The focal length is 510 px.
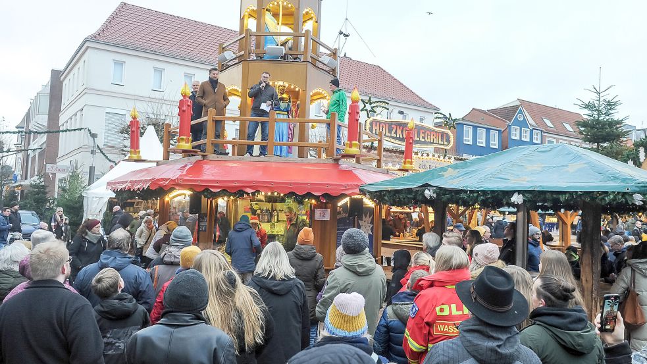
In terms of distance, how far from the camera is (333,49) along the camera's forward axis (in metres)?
13.7

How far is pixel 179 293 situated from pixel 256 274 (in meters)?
1.80

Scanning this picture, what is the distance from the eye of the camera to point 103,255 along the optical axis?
5.06 metres

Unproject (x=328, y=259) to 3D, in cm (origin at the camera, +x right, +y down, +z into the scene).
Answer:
(12, 175, 1141)

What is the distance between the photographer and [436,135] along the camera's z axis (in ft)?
73.4

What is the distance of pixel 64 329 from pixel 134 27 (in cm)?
3316

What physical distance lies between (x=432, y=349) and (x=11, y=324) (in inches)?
102

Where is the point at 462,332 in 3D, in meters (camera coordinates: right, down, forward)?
(0.70, 0.76, 2.57)

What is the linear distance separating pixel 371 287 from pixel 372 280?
7cm

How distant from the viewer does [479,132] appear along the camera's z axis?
32.6m

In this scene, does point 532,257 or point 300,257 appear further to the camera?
point 532,257

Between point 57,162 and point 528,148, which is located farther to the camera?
point 57,162

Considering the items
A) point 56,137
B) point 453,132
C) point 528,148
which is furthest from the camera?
point 56,137

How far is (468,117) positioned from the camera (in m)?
51.6

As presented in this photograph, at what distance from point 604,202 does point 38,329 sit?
589cm

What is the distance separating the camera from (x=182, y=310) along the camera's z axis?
2857mm

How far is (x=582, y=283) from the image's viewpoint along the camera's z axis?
22.5 ft

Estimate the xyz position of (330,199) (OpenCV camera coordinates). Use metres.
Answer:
(0.15, 0.36, 10.71)

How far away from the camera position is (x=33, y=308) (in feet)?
10.5

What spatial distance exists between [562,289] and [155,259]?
530cm

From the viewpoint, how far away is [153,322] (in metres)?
4.51

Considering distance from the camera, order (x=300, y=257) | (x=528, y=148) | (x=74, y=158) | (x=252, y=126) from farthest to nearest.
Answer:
(x=74, y=158)
(x=252, y=126)
(x=528, y=148)
(x=300, y=257)

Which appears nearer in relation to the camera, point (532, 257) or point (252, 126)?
point (532, 257)
